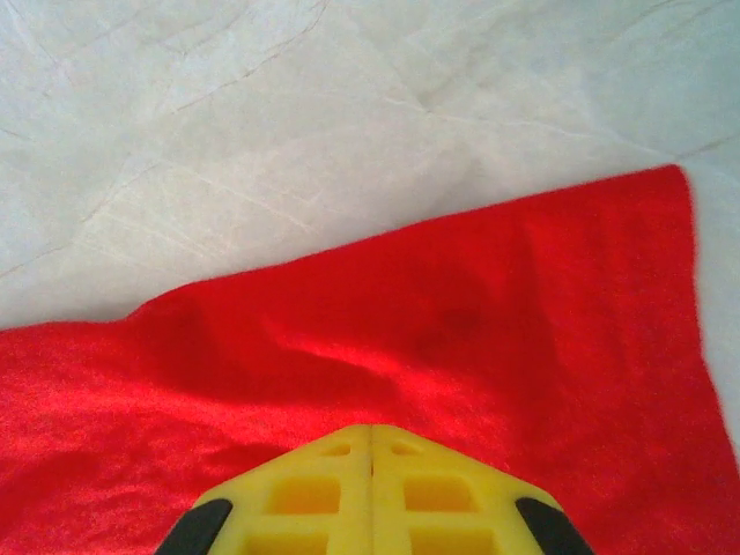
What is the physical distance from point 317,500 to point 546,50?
4.55 inches

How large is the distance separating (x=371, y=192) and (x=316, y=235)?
2.0 cm

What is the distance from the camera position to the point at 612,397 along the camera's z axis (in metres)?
0.121

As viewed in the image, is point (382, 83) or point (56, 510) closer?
point (382, 83)

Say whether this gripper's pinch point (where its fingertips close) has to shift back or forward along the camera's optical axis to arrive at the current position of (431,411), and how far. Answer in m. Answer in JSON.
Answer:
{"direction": "forward", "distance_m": 0.031}

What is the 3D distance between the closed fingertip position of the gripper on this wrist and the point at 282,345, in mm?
48

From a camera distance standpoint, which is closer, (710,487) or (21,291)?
(710,487)

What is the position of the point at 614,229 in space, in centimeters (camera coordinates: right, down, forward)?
(6.3, -1.3, 11.4)

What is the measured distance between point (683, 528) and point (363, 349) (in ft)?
0.330

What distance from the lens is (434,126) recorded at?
4.75 inches

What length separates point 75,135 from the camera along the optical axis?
0.135 meters

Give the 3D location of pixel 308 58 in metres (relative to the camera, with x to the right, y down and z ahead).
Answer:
(-0.015, -0.060, 0.123)

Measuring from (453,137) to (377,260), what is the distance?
3.9 centimetres

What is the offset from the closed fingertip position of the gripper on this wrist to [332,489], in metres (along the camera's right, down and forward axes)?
(-0.006, -0.002, -0.023)

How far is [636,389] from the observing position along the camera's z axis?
0.394 ft

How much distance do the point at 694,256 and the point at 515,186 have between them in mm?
46

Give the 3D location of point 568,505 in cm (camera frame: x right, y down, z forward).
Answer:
(5.8, 6.4, 12.8)

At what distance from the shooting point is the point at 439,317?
0.122 m

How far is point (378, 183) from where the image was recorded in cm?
12.5

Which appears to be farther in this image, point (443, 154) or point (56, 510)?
point (56, 510)

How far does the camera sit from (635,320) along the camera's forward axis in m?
0.117

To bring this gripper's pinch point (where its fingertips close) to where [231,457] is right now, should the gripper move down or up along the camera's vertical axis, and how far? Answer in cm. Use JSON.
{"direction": "down", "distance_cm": 2.0}

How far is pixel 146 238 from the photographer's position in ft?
0.450

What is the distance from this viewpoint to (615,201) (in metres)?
0.112
